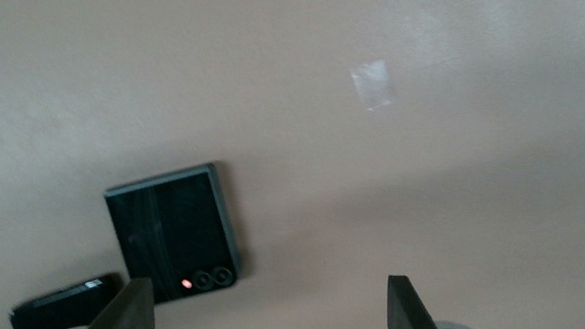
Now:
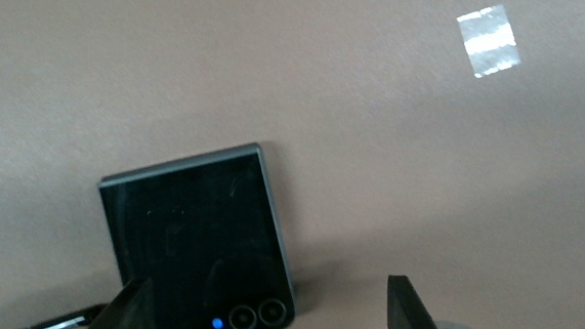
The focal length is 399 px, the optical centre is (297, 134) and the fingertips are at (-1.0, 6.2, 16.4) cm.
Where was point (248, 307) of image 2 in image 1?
[205, 273]
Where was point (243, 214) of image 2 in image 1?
[200, 212]
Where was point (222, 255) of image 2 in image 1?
[187, 239]
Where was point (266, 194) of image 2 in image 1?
[215, 199]
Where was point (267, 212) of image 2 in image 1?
[216, 211]
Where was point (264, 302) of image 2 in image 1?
[216, 269]
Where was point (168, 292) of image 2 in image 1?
[153, 264]
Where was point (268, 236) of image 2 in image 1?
[217, 226]
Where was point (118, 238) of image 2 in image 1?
[120, 230]
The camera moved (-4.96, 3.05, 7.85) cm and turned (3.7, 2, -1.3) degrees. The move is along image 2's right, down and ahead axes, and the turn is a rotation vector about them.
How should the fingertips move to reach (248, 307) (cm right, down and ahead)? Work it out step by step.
Match in image 1: (205, 273)
Lens distortion: small
Without the rotation = (205, 273) rotated by (-3.7, -2, 1.3) degrees = (184, 302)
Shift in x = 184 - 248 = -64 px
Pixels from centre = 184 - 297 = -113 px
Depth = (focal length · move right - pixels from centre · move ahead) / shift = (399 · (-4.96) - (-113) · 7.85) / (-64) = (-1979.04 - (-887.05)) / (-64) = -1091.99 / (-64) = 17.1 cm
Right of the camera = (x - centre x) · depth / focal length = (248 - 297) · 17.1 / 399 = -2.1 cm
Down from the camera = (y - centre y) · depth / focal length = (307 - 134) · 17.1 / 399 = 7.4 cm
From the fingertips = (right, down, depth) - fingertips = (-2.1, 7.4, 17.1) - (-1.0, 6.2, 16.4) = (-1.1, 1.2, 0.7) cm
Between the fingers? maybe
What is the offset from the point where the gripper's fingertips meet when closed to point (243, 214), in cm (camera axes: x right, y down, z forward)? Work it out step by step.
Match in image 1: (200, 212)
Lens distortion: small
Without the rotation = (200, 212) rotated by (-3.7, -2, 1.3) degrees = (181, 238)
Shift in x = 181 - 243 = -62 px
Pixels from centre = 181 - 297 = -116 px
Depth = (focal length · move right - pixels from centre · move ahead) / shift = (399 · (-4.96) - (-116) · 7.85) / (-62) = (-1979.04 - (-910.6)) / (-62) = -1068.44 / (-62) = 17.2 cm
Right of the camera = (x - centre x) · depth / focal length = (243 - 297) · 17.2 / 399 = -2.3 cm
Down from the camera = (y - centre y) · depth / focal length = (214 - 134) · 17.2 / 399 = 3.4 cm
From the fingertips = (right, down, depth) - fingertips = (-2.3, 3.4, 17.2) - (-1.0, 6.2, 16.4) = (-1.3, -2.8, 0.8) cm
Between the fingers? no
